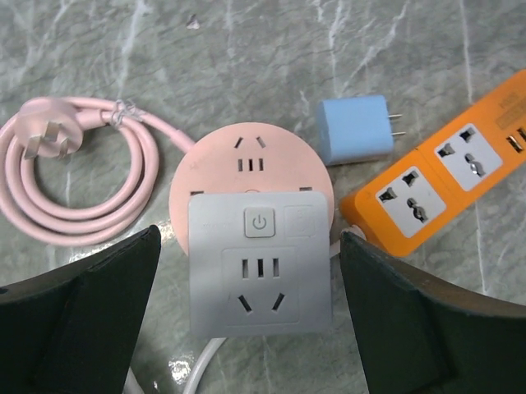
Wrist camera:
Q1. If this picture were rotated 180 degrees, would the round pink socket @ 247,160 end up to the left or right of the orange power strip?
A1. right

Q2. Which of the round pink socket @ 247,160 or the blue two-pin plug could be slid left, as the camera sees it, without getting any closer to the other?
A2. the round pink socket

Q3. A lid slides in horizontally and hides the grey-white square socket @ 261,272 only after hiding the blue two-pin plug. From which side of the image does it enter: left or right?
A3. right

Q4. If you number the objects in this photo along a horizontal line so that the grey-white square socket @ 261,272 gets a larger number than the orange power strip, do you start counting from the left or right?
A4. right

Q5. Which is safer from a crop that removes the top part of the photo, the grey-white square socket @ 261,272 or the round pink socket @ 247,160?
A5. the grey-white square socket

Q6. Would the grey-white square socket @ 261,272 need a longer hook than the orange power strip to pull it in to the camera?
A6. no

